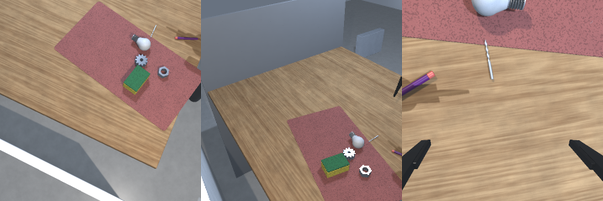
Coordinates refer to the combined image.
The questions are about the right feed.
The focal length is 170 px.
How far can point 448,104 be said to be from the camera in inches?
10.96

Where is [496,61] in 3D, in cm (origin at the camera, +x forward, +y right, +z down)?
(30.1, -1.3, -6.6)

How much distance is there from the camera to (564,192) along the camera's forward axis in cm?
30.7

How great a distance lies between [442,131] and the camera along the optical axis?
273 mm

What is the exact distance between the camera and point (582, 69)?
33.2 cm

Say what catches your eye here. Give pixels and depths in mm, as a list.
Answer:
- pen [405, 89]: 257 mm

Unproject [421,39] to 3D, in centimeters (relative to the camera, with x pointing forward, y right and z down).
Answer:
(27.8, -13.4, -9.8)

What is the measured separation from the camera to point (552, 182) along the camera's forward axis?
0.997ft

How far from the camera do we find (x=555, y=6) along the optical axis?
0.328 metres

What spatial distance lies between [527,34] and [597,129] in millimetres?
207

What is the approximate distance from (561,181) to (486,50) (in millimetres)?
262

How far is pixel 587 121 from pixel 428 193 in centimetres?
30.1

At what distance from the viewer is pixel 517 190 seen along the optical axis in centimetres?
29.0

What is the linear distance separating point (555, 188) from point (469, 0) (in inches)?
13.88

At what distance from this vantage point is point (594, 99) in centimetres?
33.2
